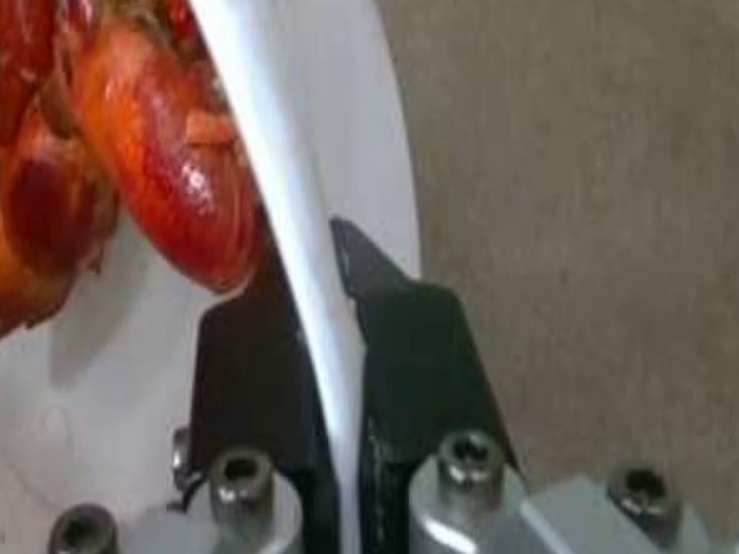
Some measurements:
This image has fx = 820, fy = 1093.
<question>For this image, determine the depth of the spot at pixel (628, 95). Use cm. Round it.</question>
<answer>About 73cm from the camera.</answer>
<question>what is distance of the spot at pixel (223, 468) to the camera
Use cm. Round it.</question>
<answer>Looks like 9cm.</answer>
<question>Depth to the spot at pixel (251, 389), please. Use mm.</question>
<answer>Looks like 107mm.</answer>
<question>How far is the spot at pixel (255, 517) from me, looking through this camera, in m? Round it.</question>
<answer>Somewhere near 0.09m.</answer>
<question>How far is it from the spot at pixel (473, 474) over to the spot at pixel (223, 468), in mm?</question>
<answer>About 28mm apart.</answer>
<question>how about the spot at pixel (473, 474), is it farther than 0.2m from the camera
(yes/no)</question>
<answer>No</answer>
